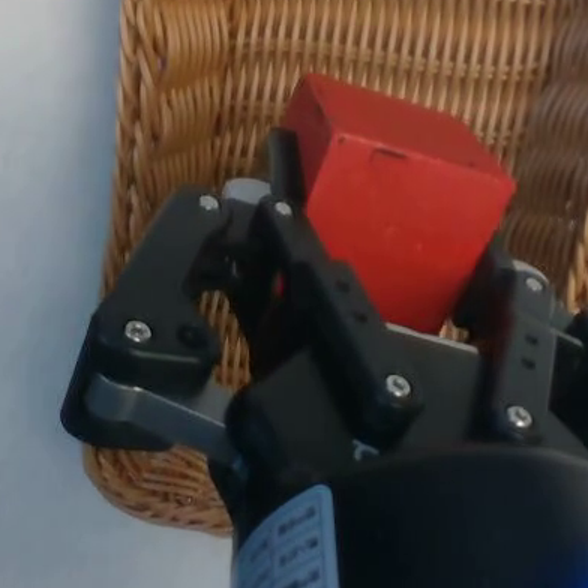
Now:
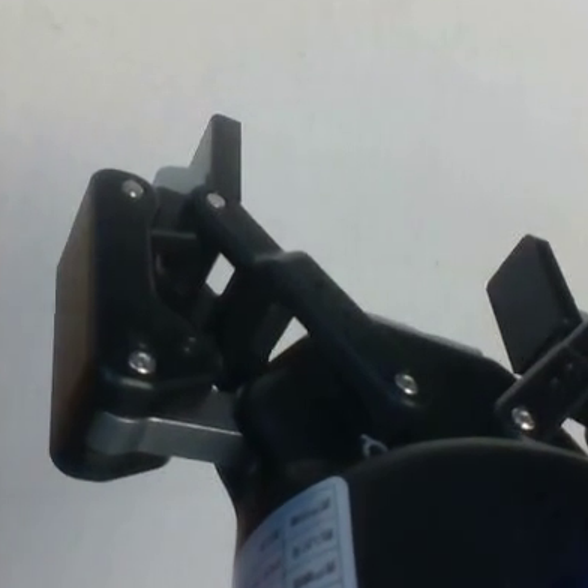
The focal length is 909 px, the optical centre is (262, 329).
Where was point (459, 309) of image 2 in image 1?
out of view
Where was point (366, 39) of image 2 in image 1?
out of view
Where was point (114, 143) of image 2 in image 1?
out of view
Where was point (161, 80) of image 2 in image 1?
out of view
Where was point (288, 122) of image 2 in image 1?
out of view
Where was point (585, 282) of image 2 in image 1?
out of view
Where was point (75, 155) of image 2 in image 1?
out of view
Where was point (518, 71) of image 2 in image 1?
out of view
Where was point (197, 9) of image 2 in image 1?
out of view
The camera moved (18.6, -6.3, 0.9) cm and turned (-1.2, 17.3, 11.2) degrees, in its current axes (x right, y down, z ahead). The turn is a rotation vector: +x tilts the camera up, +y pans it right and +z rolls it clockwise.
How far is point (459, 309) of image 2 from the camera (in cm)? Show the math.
Match in image 1: out of view, so can't triangulate
Depth by eye: about 51.0 cm
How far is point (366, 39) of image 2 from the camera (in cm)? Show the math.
Match in image 1: out of view, so can't triangulate
Depth by eye: about 43.2 cm
